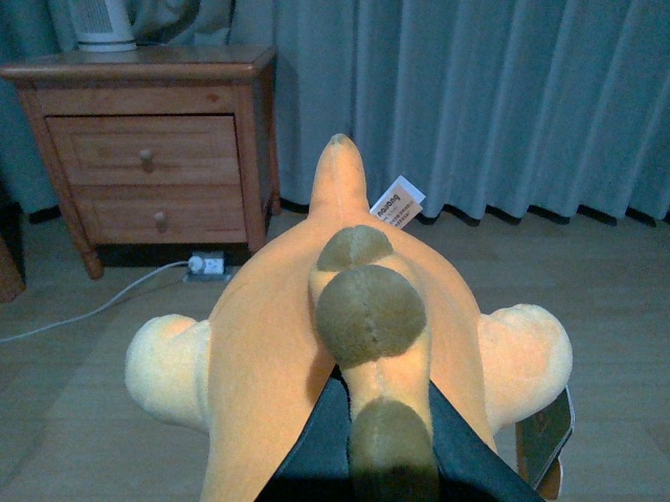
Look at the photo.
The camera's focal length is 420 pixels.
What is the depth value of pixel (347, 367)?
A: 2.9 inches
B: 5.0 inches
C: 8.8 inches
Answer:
A
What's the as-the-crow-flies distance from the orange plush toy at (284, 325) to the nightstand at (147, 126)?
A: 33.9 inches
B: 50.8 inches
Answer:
A
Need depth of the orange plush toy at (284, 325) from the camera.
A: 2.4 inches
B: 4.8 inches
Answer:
B
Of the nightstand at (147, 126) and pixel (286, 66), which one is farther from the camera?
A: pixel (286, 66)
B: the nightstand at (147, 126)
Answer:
A
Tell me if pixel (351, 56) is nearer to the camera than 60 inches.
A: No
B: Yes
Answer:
B
